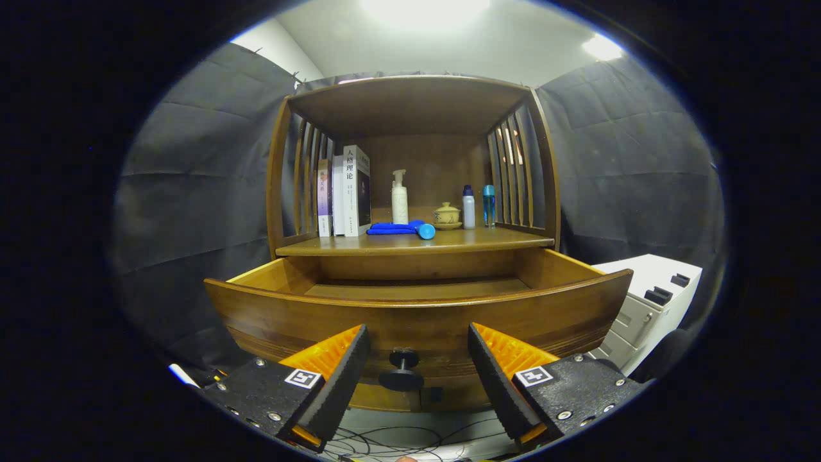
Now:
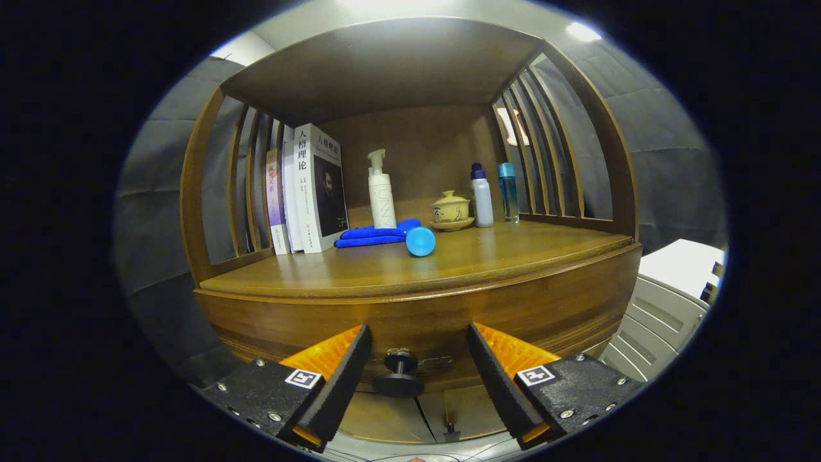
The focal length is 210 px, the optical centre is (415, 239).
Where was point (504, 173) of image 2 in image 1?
[487, 192]
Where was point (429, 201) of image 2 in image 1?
[432, 208]
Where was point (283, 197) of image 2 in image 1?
[332, 196]
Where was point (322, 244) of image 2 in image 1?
[358, 231]
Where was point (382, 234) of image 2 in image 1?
[400, 227]
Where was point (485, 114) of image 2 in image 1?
[481, 143]
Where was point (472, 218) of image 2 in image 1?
[460, 222]
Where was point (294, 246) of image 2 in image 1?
[336, 231]
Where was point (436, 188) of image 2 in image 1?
[438, 198]
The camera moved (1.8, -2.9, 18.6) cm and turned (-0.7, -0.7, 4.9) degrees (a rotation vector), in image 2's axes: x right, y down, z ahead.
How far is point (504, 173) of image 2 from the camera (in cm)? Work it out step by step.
In image 1: (487, 192)
Lens distortion: too large to triangulate
Depth by eye ~ 38.8 cm
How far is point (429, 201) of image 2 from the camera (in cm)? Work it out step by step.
In image 1: (432, 208)
Lens distortion: small
Corrected for the turn = (432, 208) rotated by (0.7, 0.7, -4.9) degrees = (432, 204)
Disparity in x = 432 - 429 = 3 px, too small to triangulate
Depth by eye ~ 49.4 cm
